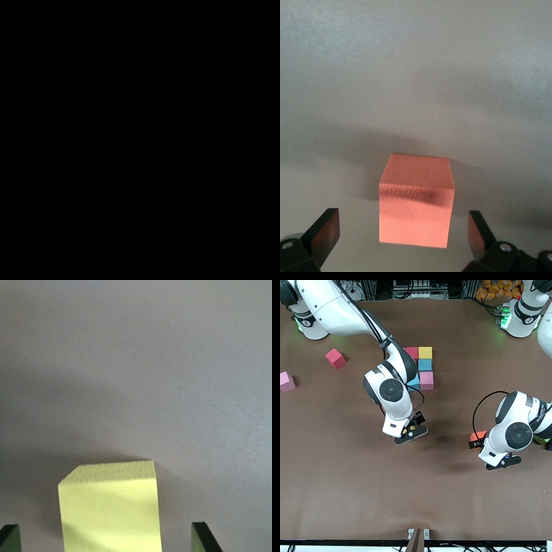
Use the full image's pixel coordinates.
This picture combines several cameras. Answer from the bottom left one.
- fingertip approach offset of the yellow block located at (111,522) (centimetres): 0.8
